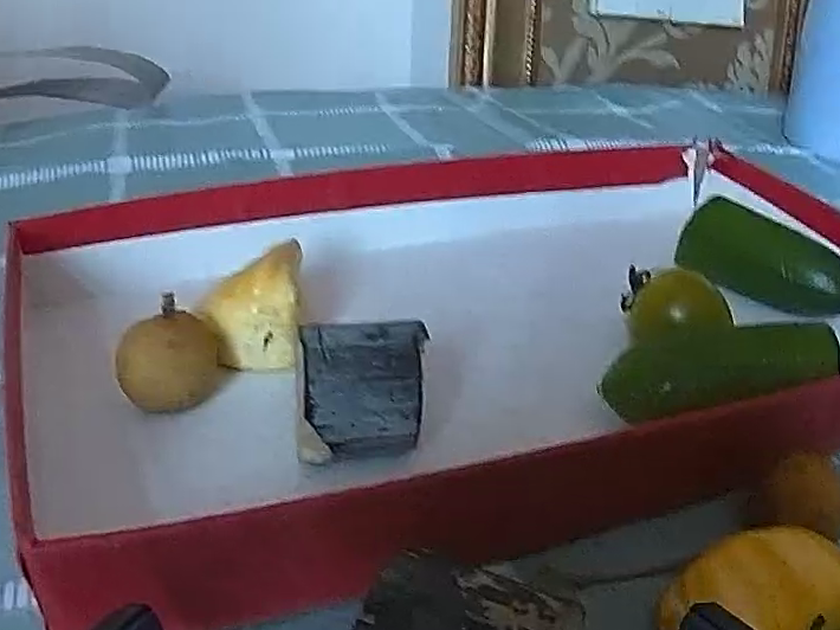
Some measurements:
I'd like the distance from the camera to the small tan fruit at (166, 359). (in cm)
~24.2 centimetres
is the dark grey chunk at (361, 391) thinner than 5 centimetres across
yes
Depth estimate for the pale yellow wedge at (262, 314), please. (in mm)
~263 millimetres
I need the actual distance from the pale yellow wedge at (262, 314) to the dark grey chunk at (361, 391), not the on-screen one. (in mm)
~60 millimetres
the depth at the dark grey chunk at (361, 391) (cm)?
~21.8 centimetres
